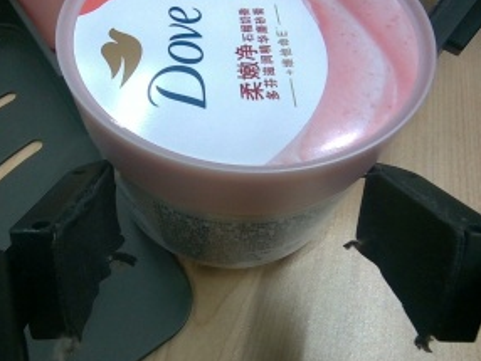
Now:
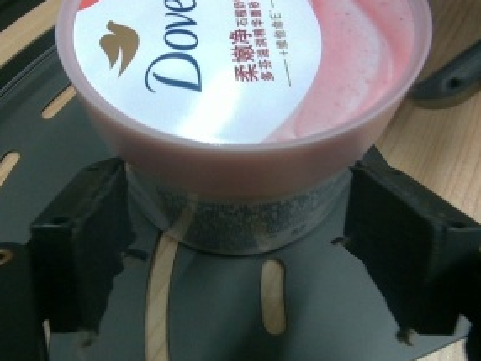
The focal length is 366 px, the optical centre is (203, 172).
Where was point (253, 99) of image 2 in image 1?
moved
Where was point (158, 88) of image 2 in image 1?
moved
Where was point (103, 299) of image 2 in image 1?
on the gripper
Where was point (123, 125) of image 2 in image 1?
moved
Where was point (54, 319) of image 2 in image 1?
on the gripper
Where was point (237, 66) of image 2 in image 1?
moved
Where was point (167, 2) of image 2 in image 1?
moved
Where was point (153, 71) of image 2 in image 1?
moved
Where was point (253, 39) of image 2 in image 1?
moved
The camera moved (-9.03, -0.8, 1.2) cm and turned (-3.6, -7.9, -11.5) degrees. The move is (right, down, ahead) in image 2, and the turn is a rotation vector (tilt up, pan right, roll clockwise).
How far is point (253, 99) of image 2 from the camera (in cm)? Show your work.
Match in image 1: it moved, so can't triangulate
Estimated depth ~ 7.7 cm
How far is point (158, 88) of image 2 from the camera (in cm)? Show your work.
Match in image 1: it moved, so can't triangulate
Estimated depth ~ 7.8 cm
